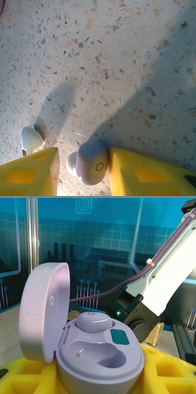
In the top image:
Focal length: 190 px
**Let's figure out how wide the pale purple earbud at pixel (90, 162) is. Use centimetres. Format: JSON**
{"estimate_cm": 1.7}

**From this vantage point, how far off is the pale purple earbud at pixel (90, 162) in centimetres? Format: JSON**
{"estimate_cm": 8.6}

